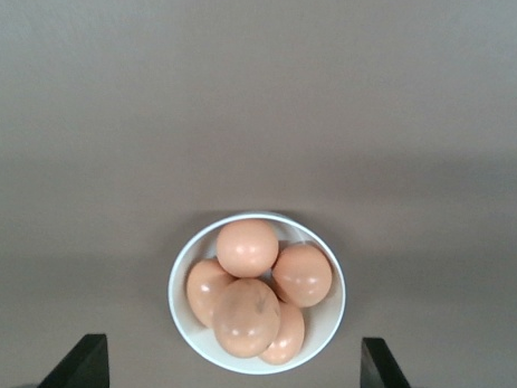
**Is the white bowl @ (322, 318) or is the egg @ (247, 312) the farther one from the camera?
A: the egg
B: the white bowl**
B: the white bowl

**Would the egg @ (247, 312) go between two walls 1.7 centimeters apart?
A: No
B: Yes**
A: No

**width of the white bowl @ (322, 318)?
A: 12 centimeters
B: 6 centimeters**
A: 12 centimeters

